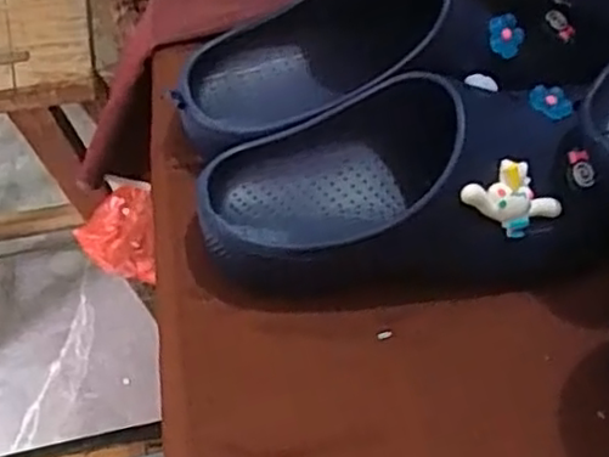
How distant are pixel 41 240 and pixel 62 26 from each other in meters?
0.395

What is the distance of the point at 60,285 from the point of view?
1.198m

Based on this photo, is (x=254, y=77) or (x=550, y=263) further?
(x=254, y=77)

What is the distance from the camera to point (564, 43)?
1.568ft

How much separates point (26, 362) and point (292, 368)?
80.4cm

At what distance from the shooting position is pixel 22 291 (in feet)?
3.920

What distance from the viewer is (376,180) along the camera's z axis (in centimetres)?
46.1

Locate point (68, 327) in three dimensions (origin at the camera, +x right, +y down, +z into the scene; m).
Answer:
(-0.338, 0.142, 1.143)

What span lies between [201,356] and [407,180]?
0.156m

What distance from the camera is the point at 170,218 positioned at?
467 mm

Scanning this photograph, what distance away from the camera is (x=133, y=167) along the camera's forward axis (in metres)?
0.630

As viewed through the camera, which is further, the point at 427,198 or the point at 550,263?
the point at 550,263

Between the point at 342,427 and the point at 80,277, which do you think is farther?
the point at 80,277

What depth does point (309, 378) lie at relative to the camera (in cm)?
42.4

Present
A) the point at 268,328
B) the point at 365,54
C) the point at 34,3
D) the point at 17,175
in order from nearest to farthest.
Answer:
the point at 268,328 < the point at 365,54 < the point at 34,3 < the point at 17,175

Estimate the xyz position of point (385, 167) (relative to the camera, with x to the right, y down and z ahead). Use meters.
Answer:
(0.048, -0.036, 0.462)

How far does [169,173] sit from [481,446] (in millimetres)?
246

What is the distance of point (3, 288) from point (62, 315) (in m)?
0.114

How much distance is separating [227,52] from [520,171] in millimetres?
203

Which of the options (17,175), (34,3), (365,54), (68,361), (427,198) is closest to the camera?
(427,198)

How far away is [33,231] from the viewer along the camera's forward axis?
3.424 feet

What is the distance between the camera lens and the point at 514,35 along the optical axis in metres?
0.450

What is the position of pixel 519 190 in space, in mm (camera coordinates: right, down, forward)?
(113, -20, 411)
